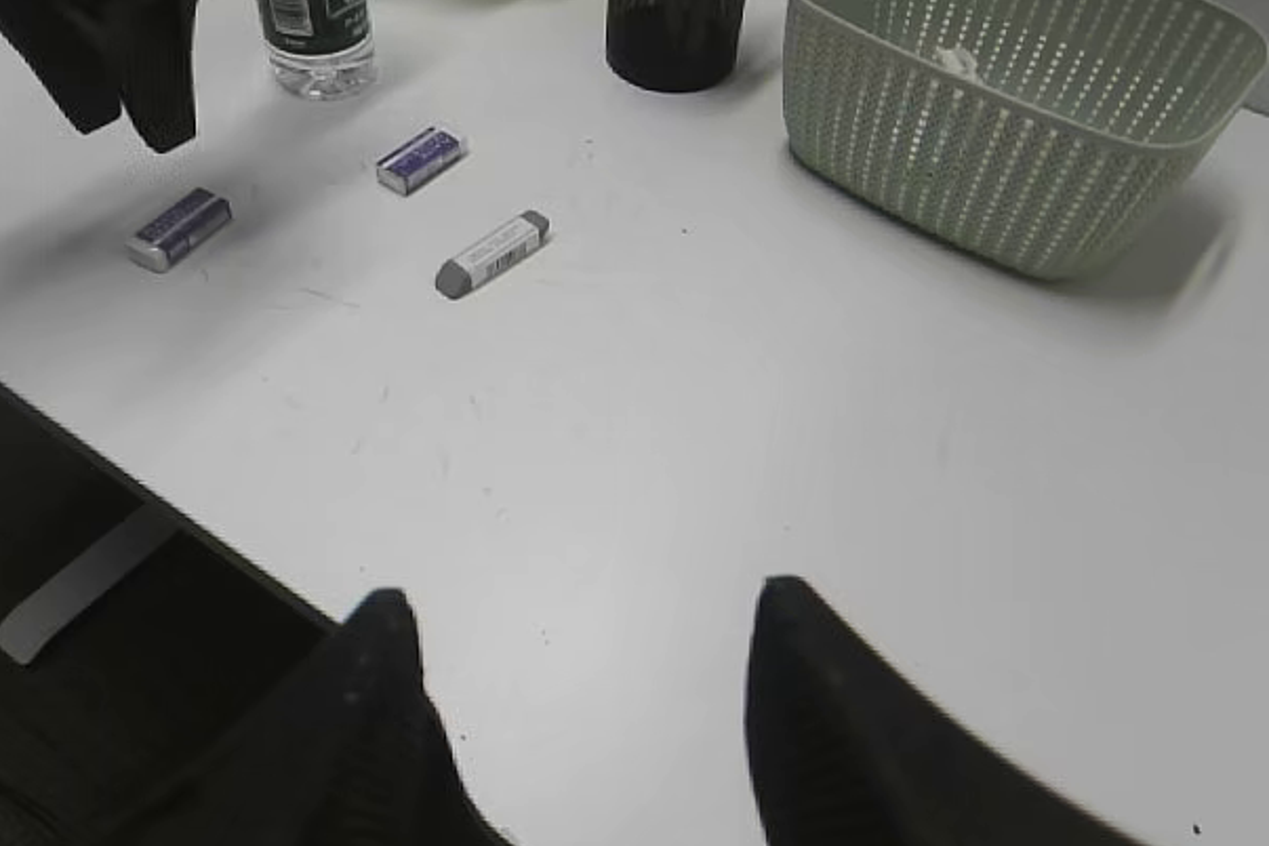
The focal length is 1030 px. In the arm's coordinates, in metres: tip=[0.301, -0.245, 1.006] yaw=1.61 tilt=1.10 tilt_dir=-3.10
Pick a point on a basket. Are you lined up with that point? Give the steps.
Basket: pixel (1038, 160)
Spot straight below the gripper: below the image
Offset right in the image ≈ 0.198 m
Offset up in the image ≈ 0.314 m
Image right, in the arm's axes = (cos(yaw), sin(yaw)) = (cos(1.61), sin(1.61)) = (-0.039, 0.999)
Image up, in the arm's axes = (-sin(yaw), cos(yaw)) = (-0.999, -0.039)
Move = offset right × image right + offset up × image up = 0.198 × (-0.039, 0.999) + 0.314 × (-0.999, -0.039) = (-0.321, 0.186) m
Goal = tip + move = (0.301, -0.245) + (-0.321, 0.186) = (-0.020, -0.059) m
Length of the move = √((-0.321)² + 0.186²) = 0.371 m
Lined up (within 0.02 m)? 0.371 ≥ 0.02, so no
